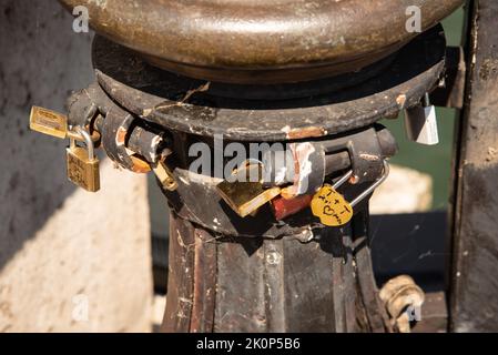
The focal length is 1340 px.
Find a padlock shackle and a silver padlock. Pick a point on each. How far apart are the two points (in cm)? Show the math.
Padlock shackle: at (369, 189), depth ≈ 126.9 cm
Silver padlock: at (422, 123), depth ≈ 130.4 cm
Difference across the image ≈ 8.3 cm
Depth difference = 130.4 - 126.9 = 3.5 cm
Distance = √(difference across the image² + depth difference²) = √(8.3² + 3.5²) = 9.0 cm
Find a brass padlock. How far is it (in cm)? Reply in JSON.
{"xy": [83, 163], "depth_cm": 126.0}
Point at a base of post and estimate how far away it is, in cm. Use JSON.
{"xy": [272, 283], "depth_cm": 132.5}
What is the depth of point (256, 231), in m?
1.282
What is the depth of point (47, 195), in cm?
162.2
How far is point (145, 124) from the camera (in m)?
1.229
